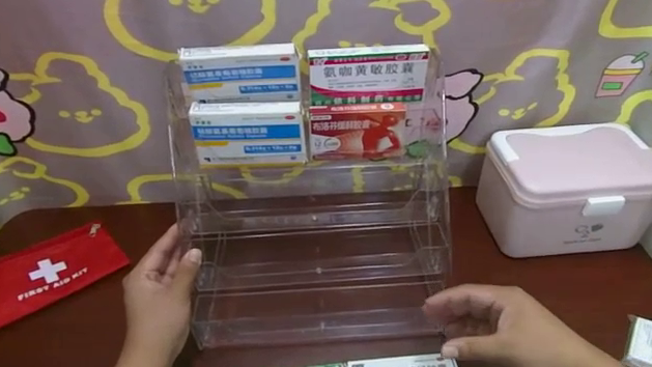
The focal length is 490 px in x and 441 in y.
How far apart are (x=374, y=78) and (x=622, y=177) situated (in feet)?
1.213

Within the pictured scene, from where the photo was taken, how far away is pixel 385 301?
666mm

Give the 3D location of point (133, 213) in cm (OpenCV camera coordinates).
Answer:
(-34.8, 5.9, 88.5)

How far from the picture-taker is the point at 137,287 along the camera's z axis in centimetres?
52.5

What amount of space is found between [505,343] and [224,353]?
0.335 metres

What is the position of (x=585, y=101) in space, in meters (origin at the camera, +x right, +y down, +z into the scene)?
(0.397, -0.140, 0.744)

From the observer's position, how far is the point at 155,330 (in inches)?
19.49

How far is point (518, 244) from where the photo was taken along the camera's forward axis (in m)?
0.709

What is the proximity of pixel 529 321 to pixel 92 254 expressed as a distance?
2.000 feet

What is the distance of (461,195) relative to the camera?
857 mm

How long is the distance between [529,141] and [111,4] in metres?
0.584

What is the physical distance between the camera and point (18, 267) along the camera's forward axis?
2.343 ft

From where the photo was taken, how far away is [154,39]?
59.5 centimetres

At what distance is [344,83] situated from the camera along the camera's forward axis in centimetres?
55.0

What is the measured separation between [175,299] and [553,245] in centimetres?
51.6

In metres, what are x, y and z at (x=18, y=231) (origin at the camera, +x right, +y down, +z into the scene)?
(-0.533, 0.092, 0.849)

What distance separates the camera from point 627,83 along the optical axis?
727 millimetres
